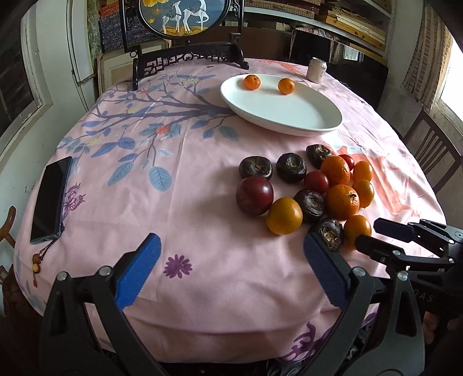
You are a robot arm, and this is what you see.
Name the side of the big mandarin at pixel (341,199) where the dark brown round fruit at pixel (254,192) isn't, right or left.
right
Does the part of the white plate at pixel (303,112) lie within pixel columns 0 to width / 2?
no
If the arm must approach the big mandarin at pixel (341,199) from the side without crossing over the dark brown round fruit at pixel (254,192) in the image, should it come from the right or left?
right
